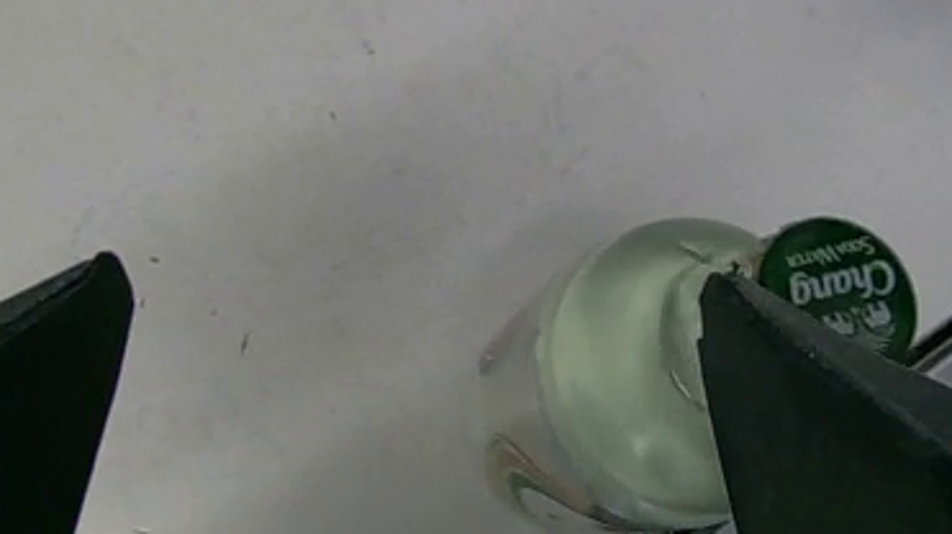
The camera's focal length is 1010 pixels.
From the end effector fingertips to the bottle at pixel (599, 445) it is 76 millimeters.
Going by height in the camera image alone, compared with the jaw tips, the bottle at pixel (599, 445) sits lower.
